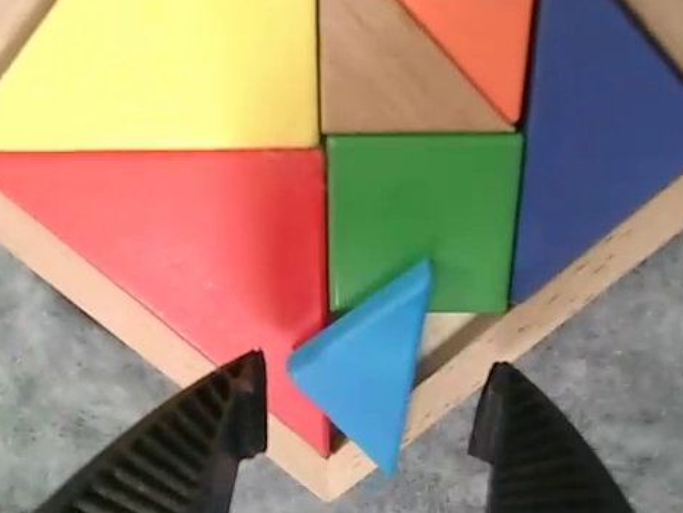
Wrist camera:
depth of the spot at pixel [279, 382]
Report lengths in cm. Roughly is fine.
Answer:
Around 15 cm.
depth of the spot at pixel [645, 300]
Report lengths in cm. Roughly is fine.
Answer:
Around 14 cm.
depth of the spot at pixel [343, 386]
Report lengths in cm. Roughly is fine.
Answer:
Around 14 cm.
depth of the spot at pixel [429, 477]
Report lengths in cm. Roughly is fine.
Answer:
Around 16 cm.
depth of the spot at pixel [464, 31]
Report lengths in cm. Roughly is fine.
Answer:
Around 12 cm.
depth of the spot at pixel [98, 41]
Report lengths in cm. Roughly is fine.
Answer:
Around 13 cm.
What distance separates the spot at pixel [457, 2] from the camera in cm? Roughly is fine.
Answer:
Around 12 cm.
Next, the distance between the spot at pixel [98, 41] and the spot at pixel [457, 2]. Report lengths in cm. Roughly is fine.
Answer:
Around 7 cm.
